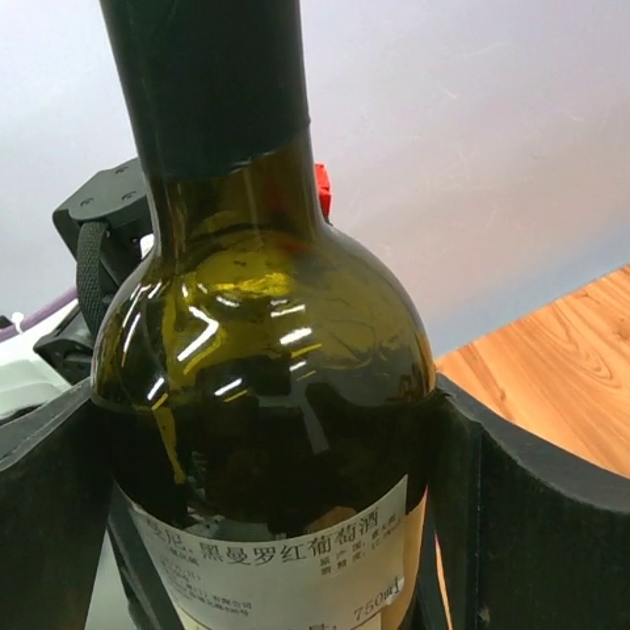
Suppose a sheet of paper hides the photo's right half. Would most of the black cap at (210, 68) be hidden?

no

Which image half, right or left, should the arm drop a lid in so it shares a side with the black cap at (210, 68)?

left

